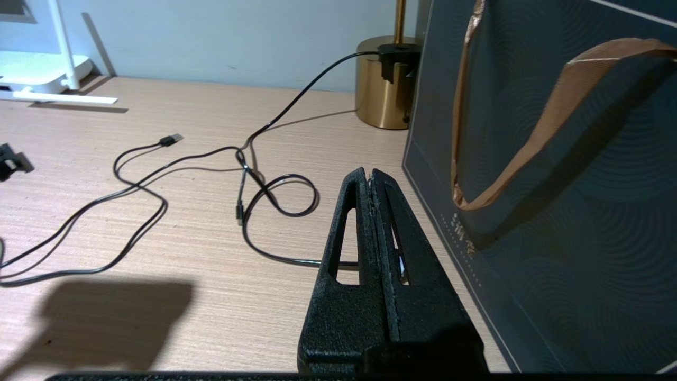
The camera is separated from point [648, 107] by 155 mm.
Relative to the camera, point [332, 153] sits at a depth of 507 mm.
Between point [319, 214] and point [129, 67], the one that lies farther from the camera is point [129, 67].
